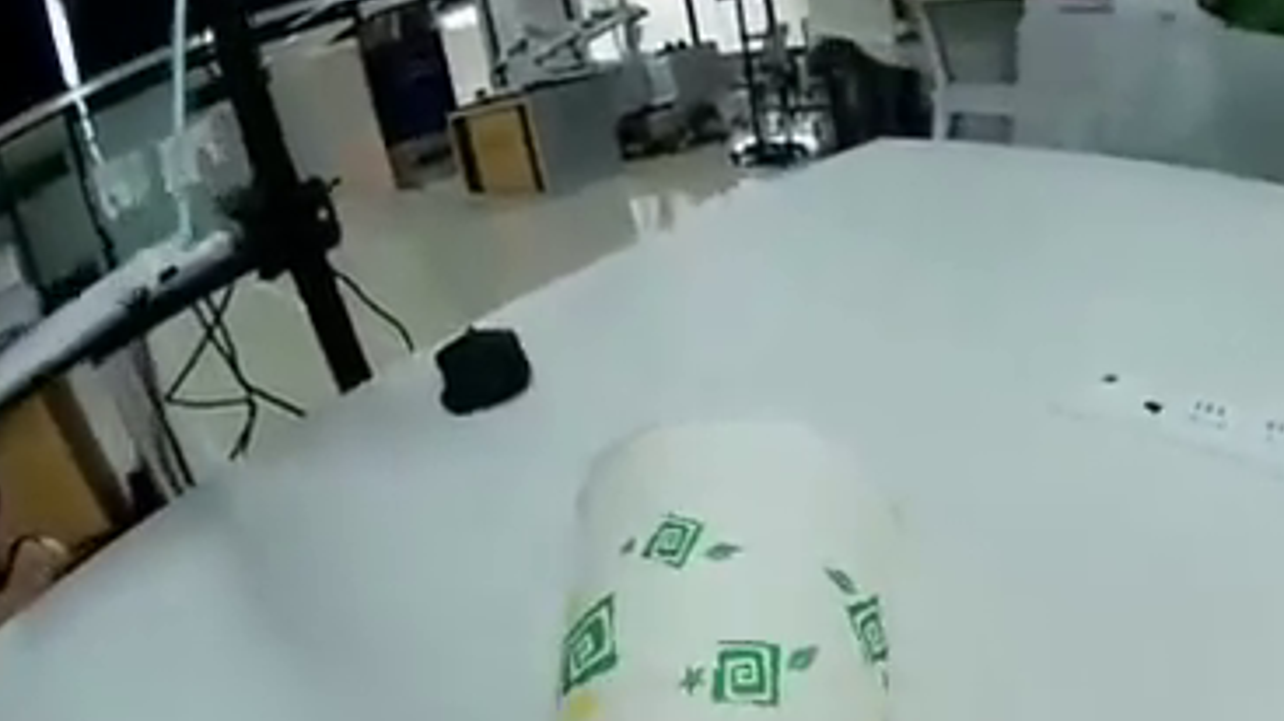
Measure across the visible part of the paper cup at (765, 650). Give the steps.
Actual size: about 5.0 cm
Opposite edges: (563, 632), (887, 662)
Apparent size = sqrt((887 - 563)^2 + (662 - 632)^2) = 325 px
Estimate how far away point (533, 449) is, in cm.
40.9
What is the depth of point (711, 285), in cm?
58.7
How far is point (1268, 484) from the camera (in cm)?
26.5
